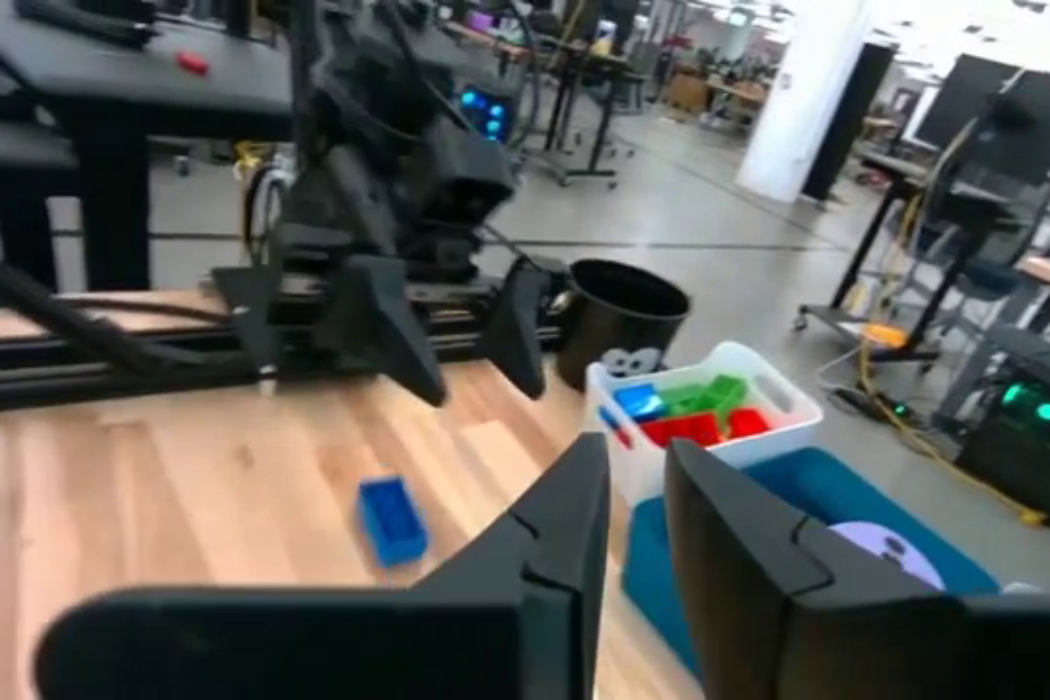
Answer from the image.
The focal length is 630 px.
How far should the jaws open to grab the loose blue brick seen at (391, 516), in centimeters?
about 4.3 cm

